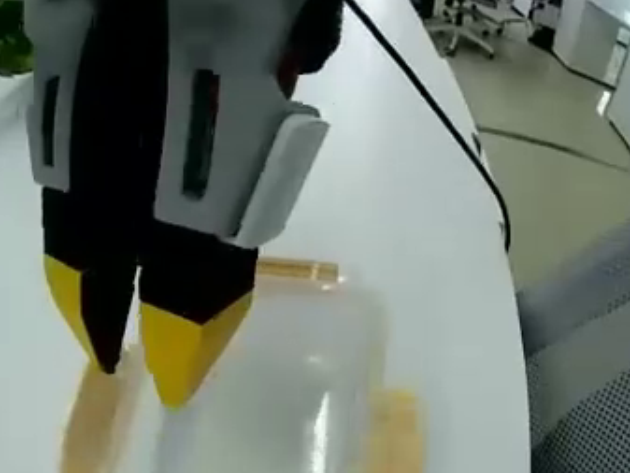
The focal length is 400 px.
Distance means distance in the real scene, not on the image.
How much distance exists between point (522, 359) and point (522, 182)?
174.9 centimetres

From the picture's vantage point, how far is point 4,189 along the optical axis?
1.190 ft

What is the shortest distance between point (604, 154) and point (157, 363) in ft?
8.975

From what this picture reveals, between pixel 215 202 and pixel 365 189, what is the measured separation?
0.872 feet

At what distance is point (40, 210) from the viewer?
1.087ft

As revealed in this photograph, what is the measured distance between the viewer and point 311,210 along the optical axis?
1.042ft

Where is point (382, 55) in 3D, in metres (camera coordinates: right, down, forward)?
(0.099, -0.271, 0.538)

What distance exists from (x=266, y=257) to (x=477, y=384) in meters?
0.167

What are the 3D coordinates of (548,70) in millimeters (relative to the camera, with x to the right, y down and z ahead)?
(1972, -1531, 2761)

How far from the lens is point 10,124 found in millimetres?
480

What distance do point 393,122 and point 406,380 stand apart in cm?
28.2

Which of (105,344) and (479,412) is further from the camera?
(479,412)

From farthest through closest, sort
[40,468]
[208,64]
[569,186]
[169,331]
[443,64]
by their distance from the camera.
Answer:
[569,186] > [443,64] > [40,468] > [169,331] > [208,64]

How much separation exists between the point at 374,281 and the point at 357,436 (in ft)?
0.357

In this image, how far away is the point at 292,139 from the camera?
0.074 metres

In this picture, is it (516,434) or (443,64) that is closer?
(516,434)

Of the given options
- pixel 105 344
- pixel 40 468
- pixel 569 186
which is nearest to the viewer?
pixel 105 344

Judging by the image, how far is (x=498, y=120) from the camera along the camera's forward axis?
206.1 cm

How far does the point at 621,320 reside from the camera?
193 mm

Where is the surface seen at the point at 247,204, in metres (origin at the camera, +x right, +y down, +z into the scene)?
(-0.014, -0.007, 0.080)

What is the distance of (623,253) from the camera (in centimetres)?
19.4

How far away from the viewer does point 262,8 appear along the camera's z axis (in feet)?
0.210

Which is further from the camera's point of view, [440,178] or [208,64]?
[440,178]
